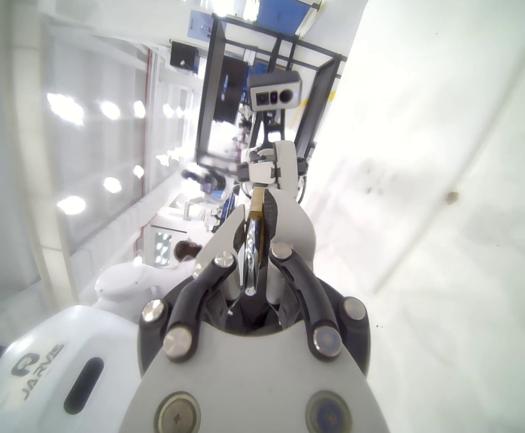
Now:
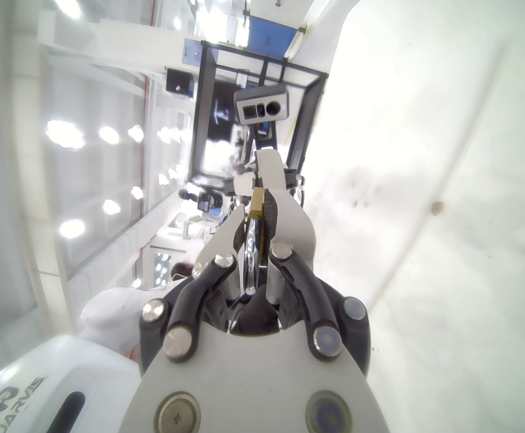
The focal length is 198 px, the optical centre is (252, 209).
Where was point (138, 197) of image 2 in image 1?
[139, 175]
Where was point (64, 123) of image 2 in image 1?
[65, 97]
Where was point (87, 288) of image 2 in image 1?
[90, 263]
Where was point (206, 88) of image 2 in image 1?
[215, 66]
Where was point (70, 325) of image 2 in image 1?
[73, 299]
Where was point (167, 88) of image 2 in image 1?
[171, 63]
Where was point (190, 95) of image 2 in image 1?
[195, 71]
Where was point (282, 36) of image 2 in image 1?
[294, 12]
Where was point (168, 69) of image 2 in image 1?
[173, 43]
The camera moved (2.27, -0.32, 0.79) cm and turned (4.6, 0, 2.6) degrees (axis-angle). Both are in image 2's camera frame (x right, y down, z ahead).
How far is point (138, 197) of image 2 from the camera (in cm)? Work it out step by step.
Match in image 1: (139, 175)
Lens distortion: small
With the camera's turn undone = (139, 175) rotated by (-4.6, 0, -2.6) degrees = (139, 196)
Parallax in x = 139 - 138 = 1 px, too small to triangulate
Depth by eye ≈ 504.3 cm
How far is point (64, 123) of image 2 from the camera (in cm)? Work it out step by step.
Match in image 1: (65, 97)
Lens distortion: too large to triangulate
Depth by eye ≈ 289.6 cm
